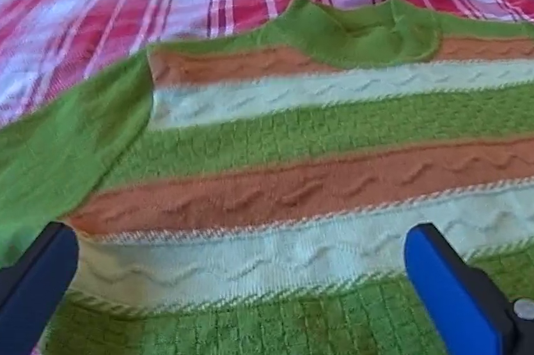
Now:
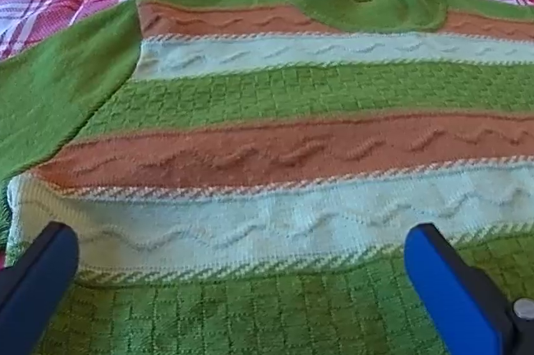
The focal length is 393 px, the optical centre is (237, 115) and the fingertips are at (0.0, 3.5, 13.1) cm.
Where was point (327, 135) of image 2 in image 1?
[325, 175]
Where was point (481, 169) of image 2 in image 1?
[467, 197]
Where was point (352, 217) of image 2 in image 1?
[347, 248]
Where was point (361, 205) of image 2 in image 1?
[355, 238]
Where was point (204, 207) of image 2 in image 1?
[218, 245]
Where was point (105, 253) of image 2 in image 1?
[133, 289]
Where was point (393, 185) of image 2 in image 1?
[384, 218]
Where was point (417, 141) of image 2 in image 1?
[408, 174]
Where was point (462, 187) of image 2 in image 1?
[448, 215]
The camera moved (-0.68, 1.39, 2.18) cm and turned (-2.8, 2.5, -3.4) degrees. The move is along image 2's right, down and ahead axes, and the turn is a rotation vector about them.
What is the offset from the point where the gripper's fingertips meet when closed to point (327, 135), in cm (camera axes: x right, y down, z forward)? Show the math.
In image 1: (325, 175)
Lens distortion: small
With the camera's turn undone = (325, 175) rotated by (2.8, -2.5, 3.4) degrees = (304, 160)
Shift in y = 160 - 135 = 25 px
Pixels from centre = 160 - 115 = 45 px
Depth = (focal length · move down - pixels from centre · move ahead) / shift = (393 · 1.39 - 45 · 2.18) / 25 = (546.27 - 98.1) / 25 = 448.17 / 25 = 17.9 cm
Right of the camera = (x - centre x) · depth / focal length = (327 - 237) · 17.9 / 393 = 4.1 cm
Down from the camera = (y - centre y) · depth / focal length = (135 - 115) · 17.9 / 393 = 0.9 cm
From the fingertips = (right, down, depth) - fingertips = (4.1, 0.9, 17.9) - (0.0, 3.5, 13.1) = (4.1, -2.6, 4.8) cm
Between the fingers? no
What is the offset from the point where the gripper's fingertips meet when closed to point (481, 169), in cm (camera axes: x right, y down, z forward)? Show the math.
In image 1: (467, 197)
Lens distortion: too large to triangulate
Depth ≈ 15.2 cm
Right of the camera ≈ 11.1 cm
Down from the camera ≈ 2.5 cm
From the fingertips = (right, down, depth) - fingertips = (11.1, 2.5, 15.2) - (0.0, 3.5, 13.1) = (11.1, -1.0, 2.1) cm
Between the fingers? no
